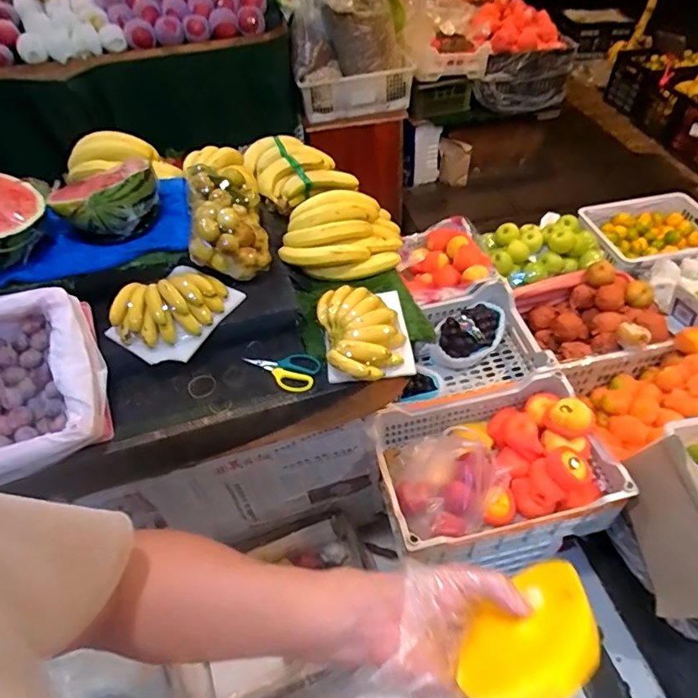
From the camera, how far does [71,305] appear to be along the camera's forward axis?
30.95 inches

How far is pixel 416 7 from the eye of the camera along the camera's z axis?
7.252 feet

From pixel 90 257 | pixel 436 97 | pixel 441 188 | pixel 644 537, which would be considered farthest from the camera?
pixel 441 188

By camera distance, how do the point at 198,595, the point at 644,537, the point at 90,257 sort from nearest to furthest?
the point at 198,595 < the point at 90,257 < the point at 644,537

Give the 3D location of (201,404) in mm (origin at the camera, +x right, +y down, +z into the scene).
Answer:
(-245, 93, 853)

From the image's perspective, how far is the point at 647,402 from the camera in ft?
4.959

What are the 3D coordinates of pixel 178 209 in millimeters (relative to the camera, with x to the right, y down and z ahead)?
(-318, -261, 950)

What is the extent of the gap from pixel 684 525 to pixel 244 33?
6.615 ft

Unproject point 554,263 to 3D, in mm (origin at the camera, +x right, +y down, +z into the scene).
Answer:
(737, -306, 1786)

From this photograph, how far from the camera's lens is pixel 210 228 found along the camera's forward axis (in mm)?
856

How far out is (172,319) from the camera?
0.849 metres

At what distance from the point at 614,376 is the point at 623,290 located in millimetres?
297

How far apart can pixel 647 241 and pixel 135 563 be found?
2198 millimetres

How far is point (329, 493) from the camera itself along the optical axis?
4.309ft

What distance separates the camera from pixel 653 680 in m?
1.259

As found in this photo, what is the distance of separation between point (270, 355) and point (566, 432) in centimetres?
73.4

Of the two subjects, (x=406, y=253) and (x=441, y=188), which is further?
(x=441, y=188)

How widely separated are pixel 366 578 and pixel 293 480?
0.853 metres

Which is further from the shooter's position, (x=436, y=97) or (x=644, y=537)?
(x=436, y=97)

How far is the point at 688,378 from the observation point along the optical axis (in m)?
1.455

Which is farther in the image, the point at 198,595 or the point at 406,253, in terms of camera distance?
the point at 406,253

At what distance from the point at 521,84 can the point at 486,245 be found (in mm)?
1112

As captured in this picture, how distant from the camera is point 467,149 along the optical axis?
2516mm
